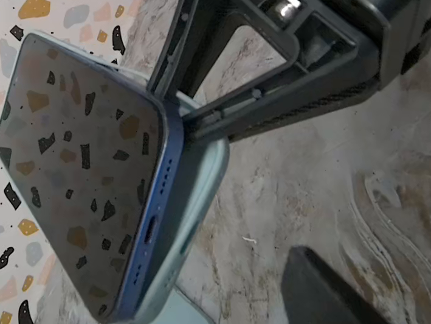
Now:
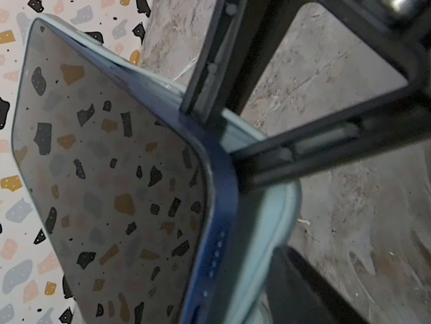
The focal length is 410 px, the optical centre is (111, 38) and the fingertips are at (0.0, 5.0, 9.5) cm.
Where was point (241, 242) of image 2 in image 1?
[187, 186]
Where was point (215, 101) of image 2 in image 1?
[171, 83]
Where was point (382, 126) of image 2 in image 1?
[276, 91]
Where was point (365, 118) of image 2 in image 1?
[267, 88]
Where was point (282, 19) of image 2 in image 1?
[222, 33]
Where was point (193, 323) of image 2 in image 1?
[149, 231]
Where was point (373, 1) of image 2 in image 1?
[271, 11]
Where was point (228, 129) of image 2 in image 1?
[180, 105]
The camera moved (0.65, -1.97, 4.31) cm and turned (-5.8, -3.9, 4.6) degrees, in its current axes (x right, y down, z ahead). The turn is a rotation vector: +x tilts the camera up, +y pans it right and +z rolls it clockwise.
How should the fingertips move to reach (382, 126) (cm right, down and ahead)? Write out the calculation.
In image 1: (276, 91)
Lens distortion: small
With the camera's turn undone = (276, 91) rotated by (5.8, 3.9, -4.6) degrees = (310, 35)
Parallax in y = 35 - 126 = -91 px
Pixels from centre = 35 - 38 = -3 px
Depth = (focal length * move down - pixels from centre * move ahead) / parallax = (410 * (-1.97) - (-3) * 4.31) / (-91) = (-807.7 - (-12.93)) / (-91) = -794.77 / (-91) = 8.7 cm
Right of the camera ~ 5.8 cm
Down from the camera ~ 1.7 cm
Offset = (right, down, depth) - fingertips = (5.8, 1.7, 8.7) - (0.0, 5.0, 9.5) = (5.8, -3.3, -0.8) cm
Would the fingertips close on that exact spot? no
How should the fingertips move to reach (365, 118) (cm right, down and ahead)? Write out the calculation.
In image 1: (267, 88)
Lens distortion: small
With the camera's turn undone = (267, 88) rotated by (5.8, 3.9, -4.6) degrees = (301, 33)
Parallax in y = 33 - 118 = -85 px
Pixels from centre = 33 - 38 = -5 px
Depth = (focal length * move down - pixels from centre * move ahead) / parallax = (410 * (-1.97) - (-5) * 4.31) / (-85) = (-807.7 - (-21.55)) / (-85) = -786.15 / (-85) = 9.2 cm
Right of the camera = (x - centre x) * depth / focal length = (365 - 111) * 9.2 / 410 = 5.7 cm
Down from the camera = (y - centre y) * depth / focal length = (118 - 38) * 9.2 / 410 = 1.8 cm
Offset = (right, down, depth) - fingertips = (5.7, 1.8, 9.2) - (0.0, 5.0, 9.5) = (5.7, -3.2, -0.3) cm
Would the fingertips close on that exact spot? no
